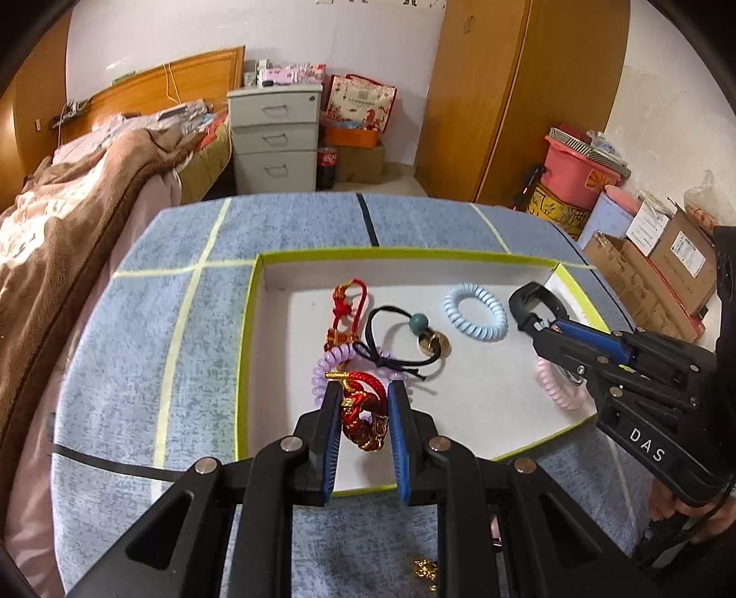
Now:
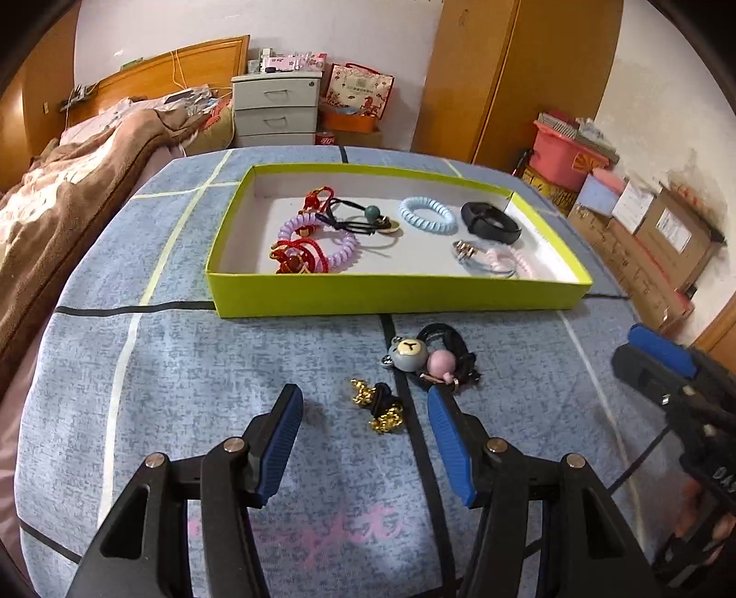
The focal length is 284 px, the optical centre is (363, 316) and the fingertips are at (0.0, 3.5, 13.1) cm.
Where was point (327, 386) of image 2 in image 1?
[390, 565]
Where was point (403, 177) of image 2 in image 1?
[443, 259]
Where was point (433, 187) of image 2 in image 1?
[476, 267]
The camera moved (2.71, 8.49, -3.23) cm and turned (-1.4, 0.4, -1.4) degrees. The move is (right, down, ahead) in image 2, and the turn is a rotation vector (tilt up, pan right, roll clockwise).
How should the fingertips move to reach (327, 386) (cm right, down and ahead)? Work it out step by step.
Match in image 1: (390, 565)
Lens distortion: too large to triangulate
Depth ≈ 13.3 cm
Right of the camera = (x - centre x) * depth / focal length = (327 - 363) * 13.3 / 284 = -1.7 cm
Down from the camera = (y - centre y) * depth / focal length = (386 - 316) * 13.3 / 284 = 3.3 cm
Offset = (right, down, depth) - fingertips = (-1.7, 3.3, 13.3) - (0.0, 3.5, 13.1) = (-1.7, -0.2, 0.2) cm
If I closed now, would that point be between the fingertips? yes
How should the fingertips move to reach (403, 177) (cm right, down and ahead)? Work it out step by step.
Match in image 1: (443, 259)
Lens distortion: too large to triangulate
Depth ≈ 24.5 cm
Right of the camera ≈ 3.8 cm
Down from the camera ≈ -13.3 cm
Offset = (right, down, depth) - fingertips = (3.8, -13.3, 24.5) - (0.0, 3.5, 13.1) = (3.8, -16.8, 11.4) cm
If I closed now, would that point be between the fingertips? no
